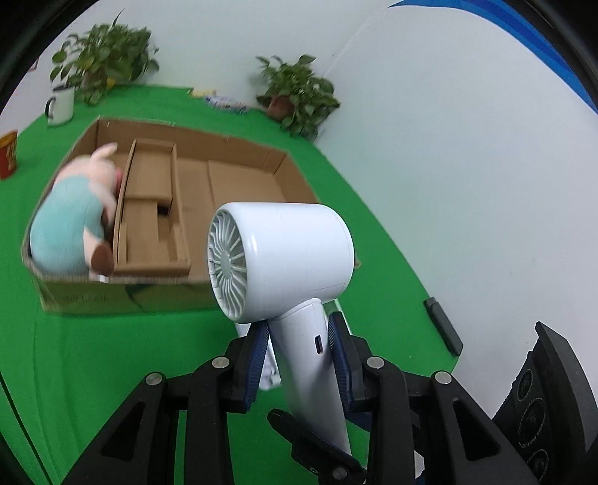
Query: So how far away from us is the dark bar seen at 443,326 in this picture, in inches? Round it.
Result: 19 inches
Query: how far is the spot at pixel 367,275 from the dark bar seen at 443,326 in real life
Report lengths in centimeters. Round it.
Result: 26 centimeters
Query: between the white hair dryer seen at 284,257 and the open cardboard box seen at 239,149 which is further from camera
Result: The open cardboard box
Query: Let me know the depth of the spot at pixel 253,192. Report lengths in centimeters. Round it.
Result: 45 centimeters
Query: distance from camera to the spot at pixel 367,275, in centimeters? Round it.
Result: 49 centimeters
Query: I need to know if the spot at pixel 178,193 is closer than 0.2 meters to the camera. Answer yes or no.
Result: No
